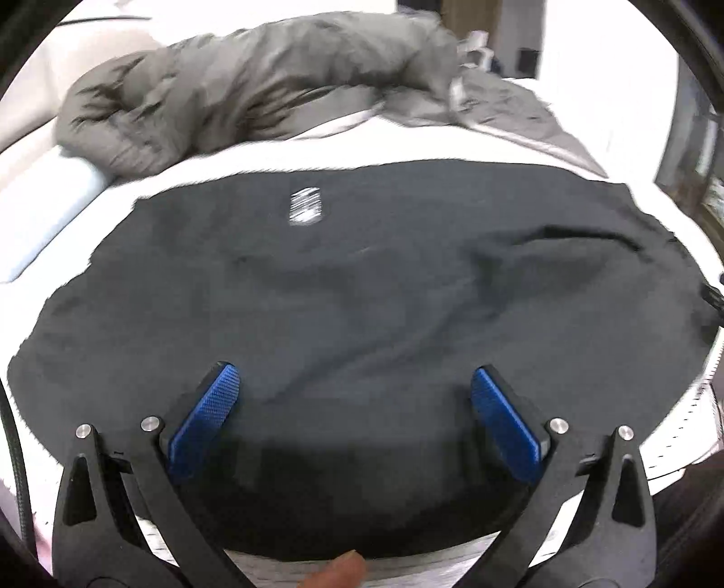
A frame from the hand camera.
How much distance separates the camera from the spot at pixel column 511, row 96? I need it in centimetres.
76.8 cm.
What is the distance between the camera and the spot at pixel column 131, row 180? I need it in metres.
0.491 m.
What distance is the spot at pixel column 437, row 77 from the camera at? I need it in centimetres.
62.4 cm.
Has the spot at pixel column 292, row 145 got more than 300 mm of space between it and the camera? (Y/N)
Y.
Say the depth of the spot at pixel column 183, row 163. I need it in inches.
19.9 in.
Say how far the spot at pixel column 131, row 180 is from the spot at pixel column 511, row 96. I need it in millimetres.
1280 mm.
